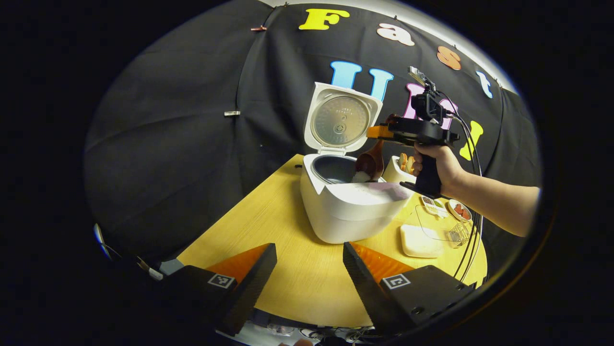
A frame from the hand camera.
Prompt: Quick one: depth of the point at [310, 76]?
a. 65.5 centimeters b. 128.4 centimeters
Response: a.

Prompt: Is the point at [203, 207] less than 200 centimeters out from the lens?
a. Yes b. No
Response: a.

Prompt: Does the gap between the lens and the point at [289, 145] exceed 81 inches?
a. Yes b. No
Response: b.

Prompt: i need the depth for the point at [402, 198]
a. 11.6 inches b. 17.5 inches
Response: a.

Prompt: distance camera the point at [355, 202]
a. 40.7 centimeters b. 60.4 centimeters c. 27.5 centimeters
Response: c.

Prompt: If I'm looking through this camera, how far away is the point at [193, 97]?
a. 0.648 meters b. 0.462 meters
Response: b.

